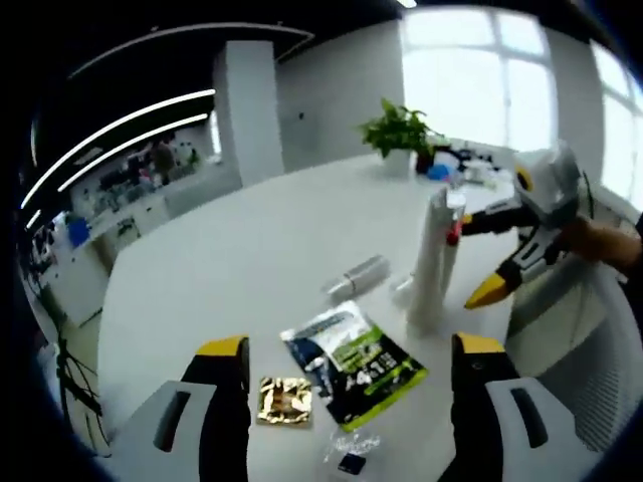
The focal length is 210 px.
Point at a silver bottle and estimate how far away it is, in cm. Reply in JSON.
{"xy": [356, 277], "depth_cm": 32.4}
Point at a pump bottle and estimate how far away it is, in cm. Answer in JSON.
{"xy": [451, 236], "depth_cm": 21.3}
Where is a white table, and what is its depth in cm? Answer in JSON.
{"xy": [221, 271], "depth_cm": 40.1}
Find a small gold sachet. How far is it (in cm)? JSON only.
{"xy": [282, 398], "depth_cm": 19.0}
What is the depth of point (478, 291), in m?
0.20
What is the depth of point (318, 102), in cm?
241.4
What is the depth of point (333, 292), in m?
0.31
